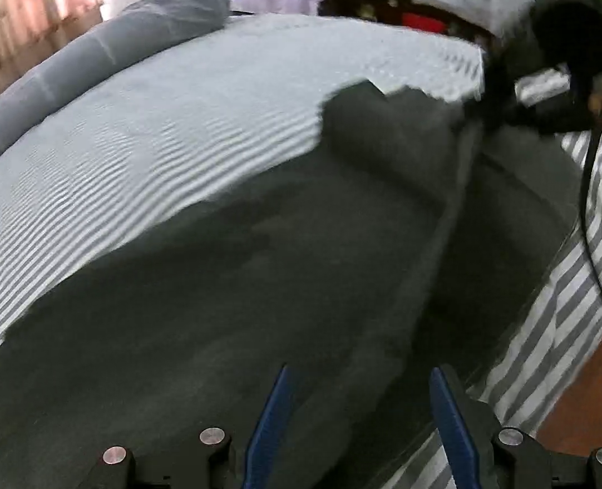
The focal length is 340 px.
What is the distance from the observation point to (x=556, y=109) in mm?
178

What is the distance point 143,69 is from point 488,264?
874 mm

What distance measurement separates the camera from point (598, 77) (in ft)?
0.395

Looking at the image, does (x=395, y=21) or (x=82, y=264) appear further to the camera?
(x=395, y=21)

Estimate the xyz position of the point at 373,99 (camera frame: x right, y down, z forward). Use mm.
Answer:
(62, -136, 295)

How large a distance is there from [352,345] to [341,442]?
0.180ft

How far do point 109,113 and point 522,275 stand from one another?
2.175ft

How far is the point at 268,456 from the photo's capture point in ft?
0.257

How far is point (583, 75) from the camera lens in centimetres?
12.6

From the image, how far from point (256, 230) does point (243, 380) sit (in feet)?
0.369

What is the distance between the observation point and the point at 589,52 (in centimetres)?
11.0

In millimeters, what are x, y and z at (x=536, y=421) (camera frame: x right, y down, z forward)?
(137, 104, 148)

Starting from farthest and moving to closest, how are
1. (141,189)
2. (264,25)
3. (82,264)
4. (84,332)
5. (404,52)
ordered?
1. (264,25)
2. (404,52)
3. (141,189)
4. (82,264)
5. (84,332)

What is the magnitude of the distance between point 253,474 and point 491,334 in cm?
17.3

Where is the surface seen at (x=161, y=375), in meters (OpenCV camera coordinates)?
(-0.086, 0.074, 0.182)

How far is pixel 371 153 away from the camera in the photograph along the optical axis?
10.82 inches

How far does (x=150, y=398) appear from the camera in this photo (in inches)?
6.78

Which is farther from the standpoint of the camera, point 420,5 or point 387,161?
point 420,5

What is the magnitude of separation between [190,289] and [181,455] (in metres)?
0.162

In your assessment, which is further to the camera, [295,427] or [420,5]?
[420,5]

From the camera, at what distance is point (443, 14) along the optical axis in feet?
4.216

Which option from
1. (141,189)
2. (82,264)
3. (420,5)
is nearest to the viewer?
(82,264)

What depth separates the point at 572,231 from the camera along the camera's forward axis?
0.224 m
